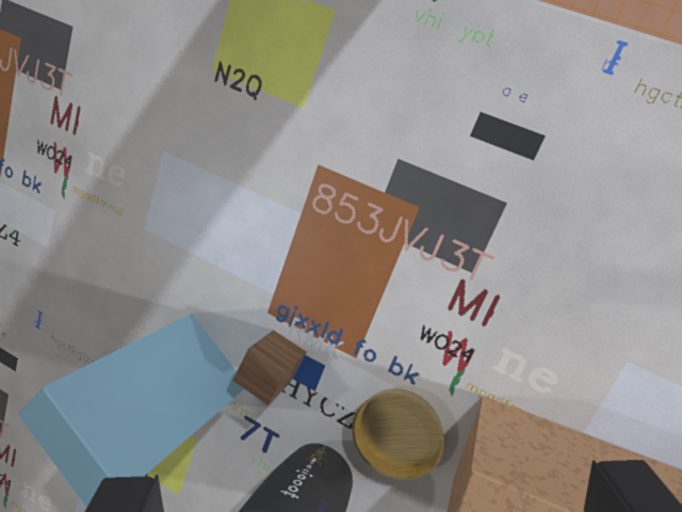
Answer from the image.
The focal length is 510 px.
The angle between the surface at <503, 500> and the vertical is 90°.
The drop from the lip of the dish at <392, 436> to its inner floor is 0.8 cm.
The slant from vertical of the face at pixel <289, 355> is 0°.
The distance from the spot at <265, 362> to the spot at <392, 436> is 8.5 cm.
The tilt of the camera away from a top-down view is 22°.
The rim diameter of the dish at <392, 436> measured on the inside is 4.9 cm.
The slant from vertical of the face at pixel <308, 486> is 2°.
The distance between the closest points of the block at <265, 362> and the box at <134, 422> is 1.8 cm.
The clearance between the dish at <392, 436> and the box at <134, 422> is 7.2 cm.
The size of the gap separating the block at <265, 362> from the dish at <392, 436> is 4.3 cm.
